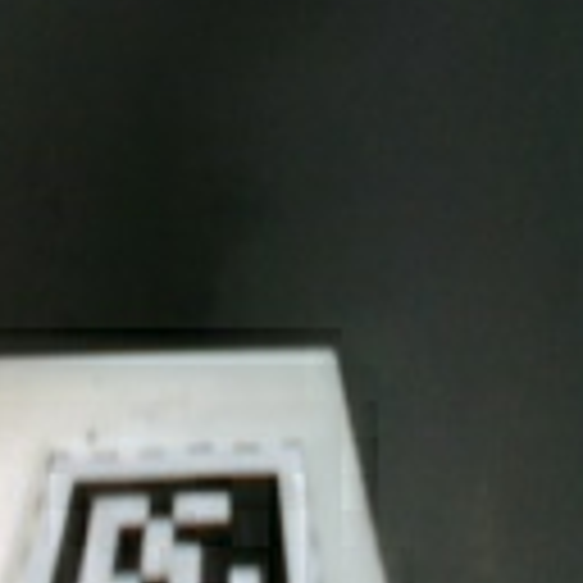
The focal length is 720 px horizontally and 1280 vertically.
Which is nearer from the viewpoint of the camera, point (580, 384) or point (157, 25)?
point (157, 25)

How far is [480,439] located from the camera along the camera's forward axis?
14.3cm

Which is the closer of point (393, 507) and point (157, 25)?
point (157, 25)

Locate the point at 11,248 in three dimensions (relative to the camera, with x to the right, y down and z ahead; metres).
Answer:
(-0.051, -0.004, 0.127)

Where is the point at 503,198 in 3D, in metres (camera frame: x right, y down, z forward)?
(0.038, -0.010, 0.134)

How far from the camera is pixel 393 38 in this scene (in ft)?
0.41

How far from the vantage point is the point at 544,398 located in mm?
143

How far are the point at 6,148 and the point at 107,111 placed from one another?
0.02 m

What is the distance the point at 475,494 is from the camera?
14.5 cm

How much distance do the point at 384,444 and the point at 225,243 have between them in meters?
0.04

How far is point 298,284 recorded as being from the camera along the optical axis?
13.4 cm

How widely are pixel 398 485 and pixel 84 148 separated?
7.0 centimetres

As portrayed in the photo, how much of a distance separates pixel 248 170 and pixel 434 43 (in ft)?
0.11

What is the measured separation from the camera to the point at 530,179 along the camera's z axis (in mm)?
134

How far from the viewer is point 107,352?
5.24 inches

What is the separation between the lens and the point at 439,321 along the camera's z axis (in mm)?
138

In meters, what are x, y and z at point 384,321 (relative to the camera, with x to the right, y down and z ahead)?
(0.017, 0.003, 0.137)

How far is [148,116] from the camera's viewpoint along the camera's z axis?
125 millimetres
